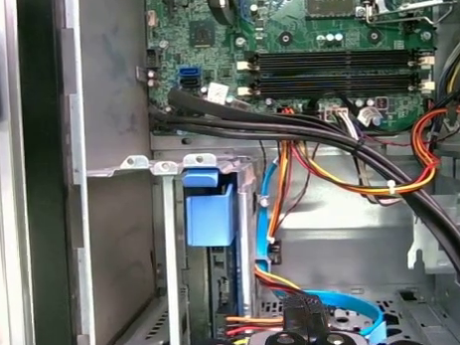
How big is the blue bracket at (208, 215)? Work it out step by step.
Physical size ≈ 4.0 cm
Opposite edges: (207, 168), (210, 245)
Size in pixels = √((210 - 207)² + (245 - 168)²) = 77 px
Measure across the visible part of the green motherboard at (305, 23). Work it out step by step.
Physical size ≈ 23.9 cm
Opposite edges: (147, 23), (427, 23)
Size in pixels = 427 - 147 = 280 px
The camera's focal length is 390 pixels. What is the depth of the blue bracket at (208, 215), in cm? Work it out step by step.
Distance from the camera = focal length × physical size / size in pixels = 390 × 4.0 / 77 = 20.3 cm
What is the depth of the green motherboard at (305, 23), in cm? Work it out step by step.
Distance from the camera = focal length × physical size / size in pixels = 390 × 23.9 / 280 = 33.3 cm
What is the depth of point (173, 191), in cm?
20.7
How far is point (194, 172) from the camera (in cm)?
20.2
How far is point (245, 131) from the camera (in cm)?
27.2
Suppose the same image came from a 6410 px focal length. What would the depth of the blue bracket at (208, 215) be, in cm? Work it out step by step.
Distance from the camera = focal length × physical size / size in pixels = 6410 × 4.0 / 77 = 333.0 cm
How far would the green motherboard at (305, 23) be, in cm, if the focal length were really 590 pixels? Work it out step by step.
Distance from the camera = focal length × physical size / size in pixels = 590 × 23.9 / 280 = 50.4 cm
